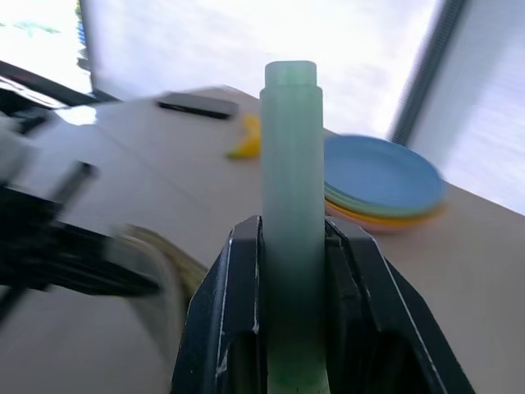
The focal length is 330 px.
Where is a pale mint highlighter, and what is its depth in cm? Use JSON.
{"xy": [292, 164], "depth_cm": 7.7}
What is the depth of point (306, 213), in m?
0.08
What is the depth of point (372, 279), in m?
0.06
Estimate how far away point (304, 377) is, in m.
0.08
